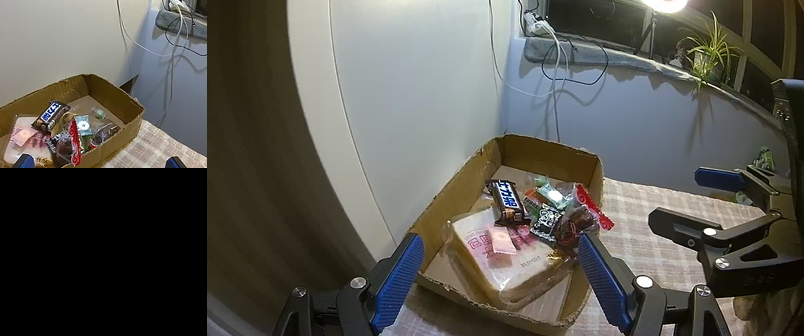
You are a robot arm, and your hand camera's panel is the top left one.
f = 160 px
In the actual world, the surface at (124, 14) is how far from the surface at (107, 76)? Roughly is fine.

about 0.23 m

Farther one, the surface at (107, 76) or the surface at (11, 106)?

the surface at (107, 76)

What's the camera's distance to the surface at (139, 67)? Roughly is fine.

about 0.75 m

